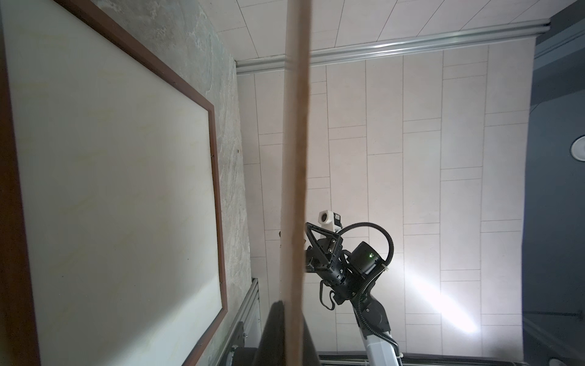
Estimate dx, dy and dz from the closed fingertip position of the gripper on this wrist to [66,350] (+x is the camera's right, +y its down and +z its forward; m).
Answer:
(-0.176, 0.069, 0.071)

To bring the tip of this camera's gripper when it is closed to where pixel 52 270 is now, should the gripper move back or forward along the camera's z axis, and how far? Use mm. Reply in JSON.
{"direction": "forward", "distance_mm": 64}

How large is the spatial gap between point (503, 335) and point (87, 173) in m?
1.190

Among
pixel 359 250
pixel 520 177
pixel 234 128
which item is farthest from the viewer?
pixel 520 177

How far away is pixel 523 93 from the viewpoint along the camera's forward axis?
2.072ft

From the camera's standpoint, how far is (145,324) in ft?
0.801

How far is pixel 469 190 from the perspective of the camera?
0.679 m

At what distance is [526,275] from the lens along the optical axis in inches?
26.59

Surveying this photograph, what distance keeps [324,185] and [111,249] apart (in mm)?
627

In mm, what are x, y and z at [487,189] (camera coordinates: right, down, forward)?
(669, -7, 672)

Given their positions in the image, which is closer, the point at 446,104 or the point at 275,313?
the point at 275,313

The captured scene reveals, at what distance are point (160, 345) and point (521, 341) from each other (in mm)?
1126

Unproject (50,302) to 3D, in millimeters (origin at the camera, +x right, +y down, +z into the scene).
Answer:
(-179, 79, 156)

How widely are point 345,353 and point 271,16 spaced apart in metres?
1.030

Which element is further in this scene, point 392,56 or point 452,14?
point 392,56

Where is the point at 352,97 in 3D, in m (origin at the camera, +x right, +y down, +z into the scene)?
(0.232, -0.300, 0.694)

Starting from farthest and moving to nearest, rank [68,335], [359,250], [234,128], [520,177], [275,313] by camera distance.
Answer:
[520,177]
[234,128]
[359,250]
[68,335]
[275,313]

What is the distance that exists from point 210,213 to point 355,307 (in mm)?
364

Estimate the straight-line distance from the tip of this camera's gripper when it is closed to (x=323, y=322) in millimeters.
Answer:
805

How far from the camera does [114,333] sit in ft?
0.675

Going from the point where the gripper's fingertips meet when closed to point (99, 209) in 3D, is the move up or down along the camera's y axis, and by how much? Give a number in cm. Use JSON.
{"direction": "up", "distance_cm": 3.5}

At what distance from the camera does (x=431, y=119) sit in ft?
2.198

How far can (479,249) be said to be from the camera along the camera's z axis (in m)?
0.694

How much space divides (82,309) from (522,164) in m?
1.069

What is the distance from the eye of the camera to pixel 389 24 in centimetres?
54.7

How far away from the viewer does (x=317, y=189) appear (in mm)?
744
